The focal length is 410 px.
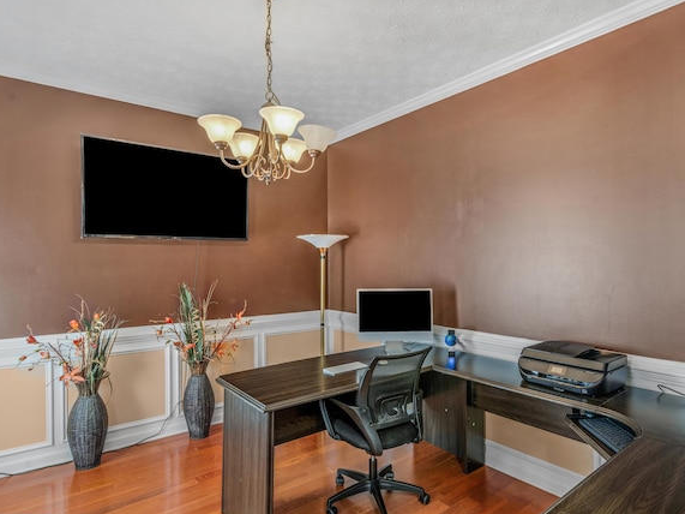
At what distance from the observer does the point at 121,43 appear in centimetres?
245

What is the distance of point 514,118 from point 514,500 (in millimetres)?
2338

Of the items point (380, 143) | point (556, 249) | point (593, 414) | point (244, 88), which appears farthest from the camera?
point (380, 143)

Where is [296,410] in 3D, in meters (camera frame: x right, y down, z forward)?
(-0.27, 0.91, 2.47)

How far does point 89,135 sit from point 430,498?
335 centimetres

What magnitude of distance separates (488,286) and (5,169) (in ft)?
10.9

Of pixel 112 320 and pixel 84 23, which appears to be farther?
pixel 112 320

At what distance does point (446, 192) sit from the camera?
305cm

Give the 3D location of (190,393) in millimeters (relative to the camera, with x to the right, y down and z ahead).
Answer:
(-1177, 1053, 3205)

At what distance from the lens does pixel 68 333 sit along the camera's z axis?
2.94 m

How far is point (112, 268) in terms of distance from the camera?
314cm

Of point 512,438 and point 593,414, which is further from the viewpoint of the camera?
point 512,438

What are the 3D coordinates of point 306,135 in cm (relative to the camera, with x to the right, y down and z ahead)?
(-19, -65, 218)

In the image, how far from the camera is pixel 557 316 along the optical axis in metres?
2.42

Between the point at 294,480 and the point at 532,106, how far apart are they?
2.82 m

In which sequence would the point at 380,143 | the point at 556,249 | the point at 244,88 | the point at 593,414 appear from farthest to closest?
1. the point at 380,143
2. the point at 244,88
3. the point at 556,249
4. the point at 593,414

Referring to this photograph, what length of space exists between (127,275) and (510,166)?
9.52 ft

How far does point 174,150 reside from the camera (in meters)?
3.38

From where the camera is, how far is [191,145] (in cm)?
349

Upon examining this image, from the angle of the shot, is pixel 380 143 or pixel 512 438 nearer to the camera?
pixel 512 438

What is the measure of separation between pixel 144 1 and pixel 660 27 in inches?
101

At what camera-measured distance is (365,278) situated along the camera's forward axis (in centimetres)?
380

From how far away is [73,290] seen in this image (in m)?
2.99
